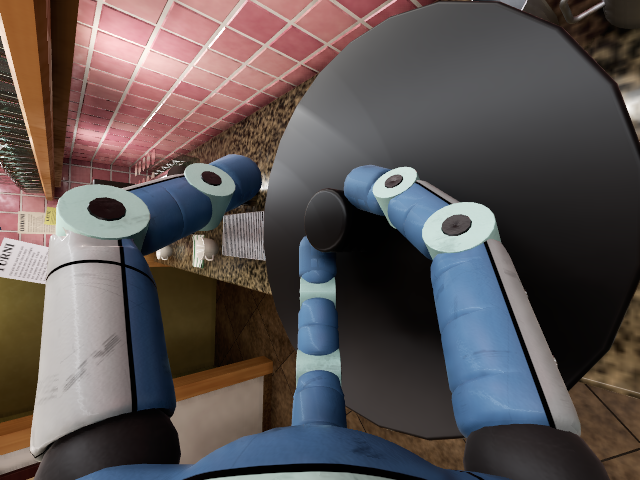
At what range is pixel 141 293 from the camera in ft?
0.201

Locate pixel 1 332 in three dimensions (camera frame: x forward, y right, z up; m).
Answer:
(2.508, -2.606, -0.757)

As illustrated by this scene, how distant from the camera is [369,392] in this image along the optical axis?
0.146 metres

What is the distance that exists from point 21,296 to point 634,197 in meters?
3.639

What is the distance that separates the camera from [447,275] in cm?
7.0

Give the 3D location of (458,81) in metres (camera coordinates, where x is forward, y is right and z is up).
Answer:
(0.116, 0.052, 0.060)

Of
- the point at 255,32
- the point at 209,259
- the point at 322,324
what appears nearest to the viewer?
the point at 322,324

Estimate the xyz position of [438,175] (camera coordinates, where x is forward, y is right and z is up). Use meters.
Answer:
(0.121, 0.047, 0.026)

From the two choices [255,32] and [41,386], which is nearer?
[41,386]

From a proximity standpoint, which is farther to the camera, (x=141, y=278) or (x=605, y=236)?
(x=605, y=236)

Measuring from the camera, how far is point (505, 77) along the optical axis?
0.340 ft

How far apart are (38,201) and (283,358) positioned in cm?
195.3

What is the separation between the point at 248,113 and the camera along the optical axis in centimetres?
107.8

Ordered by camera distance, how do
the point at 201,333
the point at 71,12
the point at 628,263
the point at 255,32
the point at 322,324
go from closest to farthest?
the point at 628,263 → the point at 322,324 → the point at 71,12 → the point at 255,32 → the point at 201,333

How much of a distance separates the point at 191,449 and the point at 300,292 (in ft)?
9.159

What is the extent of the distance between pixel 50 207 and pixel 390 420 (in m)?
2.245

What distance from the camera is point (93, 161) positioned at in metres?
1.845

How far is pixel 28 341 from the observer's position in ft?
8.577

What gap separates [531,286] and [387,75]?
0.106 meters

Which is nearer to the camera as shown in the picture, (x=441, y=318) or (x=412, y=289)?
(x=441, y=318)

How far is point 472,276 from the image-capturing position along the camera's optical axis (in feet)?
0.214

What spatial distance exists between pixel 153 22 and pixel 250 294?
8.606ft

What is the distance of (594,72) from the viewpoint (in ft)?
0.284
